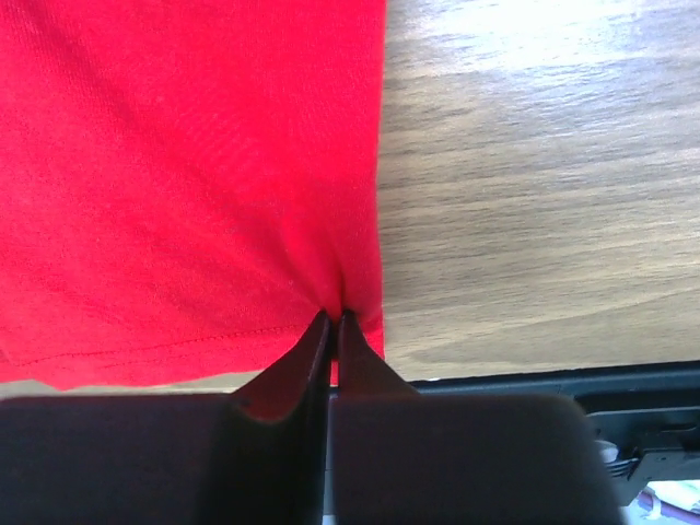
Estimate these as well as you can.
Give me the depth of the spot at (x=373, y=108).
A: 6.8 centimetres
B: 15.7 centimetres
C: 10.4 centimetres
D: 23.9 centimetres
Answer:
C
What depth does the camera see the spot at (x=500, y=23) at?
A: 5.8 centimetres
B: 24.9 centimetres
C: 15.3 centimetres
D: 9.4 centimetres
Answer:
D
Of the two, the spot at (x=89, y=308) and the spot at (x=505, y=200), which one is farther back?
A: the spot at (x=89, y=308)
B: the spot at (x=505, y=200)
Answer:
A
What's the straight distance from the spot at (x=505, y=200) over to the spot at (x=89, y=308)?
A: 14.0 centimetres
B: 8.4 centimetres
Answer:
A
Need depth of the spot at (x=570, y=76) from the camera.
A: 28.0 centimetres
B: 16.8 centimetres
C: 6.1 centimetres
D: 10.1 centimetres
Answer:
D
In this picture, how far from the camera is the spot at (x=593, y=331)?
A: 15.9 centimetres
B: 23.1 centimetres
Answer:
A
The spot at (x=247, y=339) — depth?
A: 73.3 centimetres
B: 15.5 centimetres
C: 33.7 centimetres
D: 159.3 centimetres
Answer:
B
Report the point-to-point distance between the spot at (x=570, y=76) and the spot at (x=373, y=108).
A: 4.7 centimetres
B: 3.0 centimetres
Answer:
A
